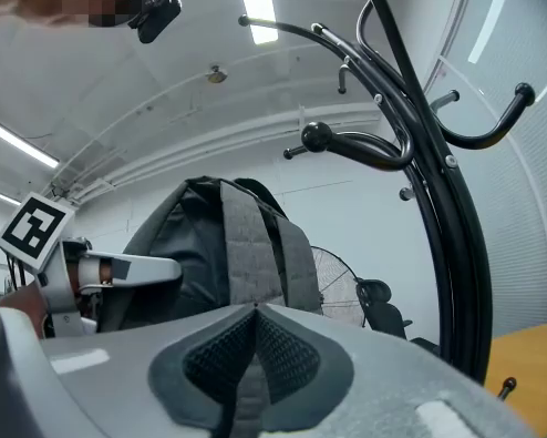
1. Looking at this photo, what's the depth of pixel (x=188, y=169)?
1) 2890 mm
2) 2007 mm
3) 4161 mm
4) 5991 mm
2
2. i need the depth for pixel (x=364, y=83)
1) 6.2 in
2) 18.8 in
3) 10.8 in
1
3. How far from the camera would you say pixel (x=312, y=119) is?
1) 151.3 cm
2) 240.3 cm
1
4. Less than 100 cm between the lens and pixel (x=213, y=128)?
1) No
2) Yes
1
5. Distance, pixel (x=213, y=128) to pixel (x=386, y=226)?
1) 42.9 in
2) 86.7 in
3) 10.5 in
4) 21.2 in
2
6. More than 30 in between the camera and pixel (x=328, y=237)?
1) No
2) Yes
2
